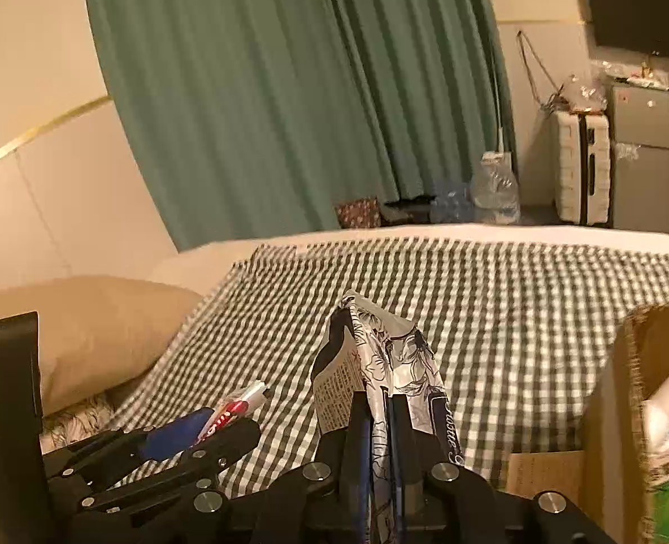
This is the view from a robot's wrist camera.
Question: Which is closer to where the photo was taken from, point (554, 113) or the checked cloth @ (518, 296)?
1: the checked cloth @ (518, 296)
2: point (554, 113)
Answer: 1

Question: In this picture, how far from the camera is point (266, 52)?
1: 131.9 centimetres
2: 65.9 centimetres
Answer: 1

Question: Could you tell me how far apart the checked cloth @ (518, 296) and point (237, 233) really are?
1: 201.2 centimetres
2: 108.0 centimetres
3: 374.8 centimetres
4: 58.0 centimetres
Answer: 2

Question: Give me the range from the camera to point (428, 327).
1: 15.3 centimetres
2: 44.8 centimetres
3: 9.0 centimetres
4: 26.2 centimetres
Answer: 2

Question: Tell me how far into the scene point (237, 233) sits, measured from the camera.
1: 72.2 centimetres
2: 129.5 centimetres
Answer: 2

Question: Distance of point (629, 152) from camera < 200 centimetres?
1: No
2: Yes
Answer: 2

